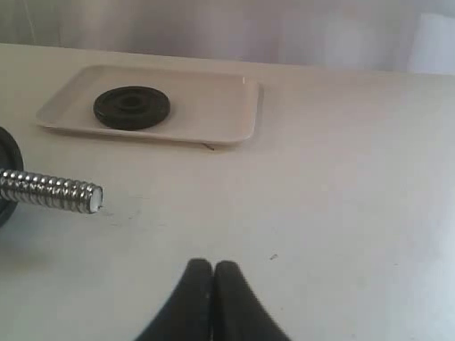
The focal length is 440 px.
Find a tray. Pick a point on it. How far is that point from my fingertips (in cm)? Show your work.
Where the fingertips would meet: pixel (211, 286), depth ≈ 12.0 cm
Tray: pixel (206, 111), depth ≈ 55.3 cm
Ahead = object depth - fingertip depth = 55.3 - 12.0 = 43.3 cm
Right of the fingertips ≈ -0.8 cm
Down from the fingertips ≈ -10.6 cm
Straight-line distance = √(ahead² + right² + down²) = √(43.3² + (-0.8)² + (-10.6)²) = 44.6 cm
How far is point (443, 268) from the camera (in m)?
0.33
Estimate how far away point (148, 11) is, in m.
0.71
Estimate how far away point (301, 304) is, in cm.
30.6
